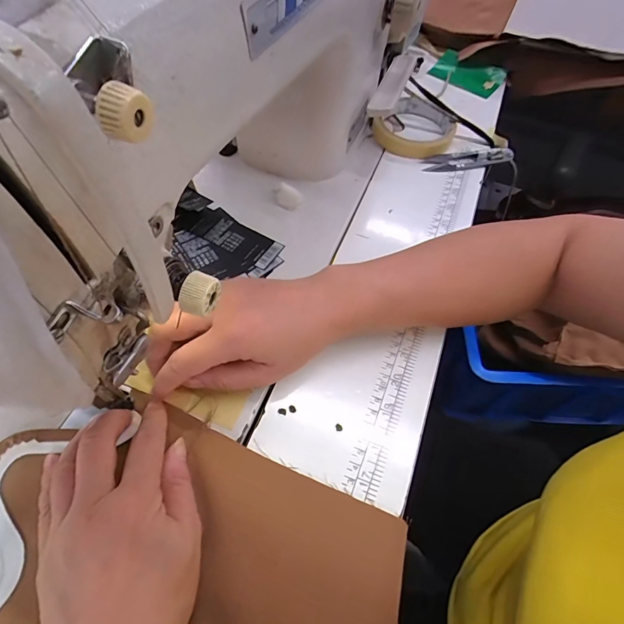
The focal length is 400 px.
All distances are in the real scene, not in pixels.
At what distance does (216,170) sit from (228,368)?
213 mm

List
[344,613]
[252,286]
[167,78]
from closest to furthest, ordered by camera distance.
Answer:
[167,78], [344,613], [252,286]

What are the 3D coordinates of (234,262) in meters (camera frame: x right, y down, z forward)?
(-0.067, -0.043, 0.344)

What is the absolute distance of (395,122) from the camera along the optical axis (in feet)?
1.536

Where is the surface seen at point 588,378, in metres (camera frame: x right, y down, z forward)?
(0.392, 0.094, 0.562)

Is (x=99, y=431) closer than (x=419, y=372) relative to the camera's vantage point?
Yes

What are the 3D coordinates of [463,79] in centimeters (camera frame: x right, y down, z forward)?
(19.6, -30.0, 51.0)

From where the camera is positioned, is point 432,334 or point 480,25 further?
point 480,25

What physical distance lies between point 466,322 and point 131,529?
0.258m

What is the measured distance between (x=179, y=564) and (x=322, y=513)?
88 millimetres

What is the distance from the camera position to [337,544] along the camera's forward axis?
0.792 feet

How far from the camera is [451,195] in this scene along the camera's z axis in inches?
16.00

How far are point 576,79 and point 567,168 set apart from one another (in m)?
0.333

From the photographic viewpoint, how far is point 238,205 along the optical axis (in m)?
0.377

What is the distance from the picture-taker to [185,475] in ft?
0.787

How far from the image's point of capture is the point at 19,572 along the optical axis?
0.219 m

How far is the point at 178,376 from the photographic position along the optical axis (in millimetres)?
251

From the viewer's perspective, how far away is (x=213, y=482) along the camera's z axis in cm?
24.8

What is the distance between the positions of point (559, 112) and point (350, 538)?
2.002ft

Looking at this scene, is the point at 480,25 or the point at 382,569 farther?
the point at 480,25

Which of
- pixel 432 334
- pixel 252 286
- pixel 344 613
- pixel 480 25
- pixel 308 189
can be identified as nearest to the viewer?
pixel 344 613

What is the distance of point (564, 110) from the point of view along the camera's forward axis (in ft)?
1.792

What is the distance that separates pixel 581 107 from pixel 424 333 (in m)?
0.461
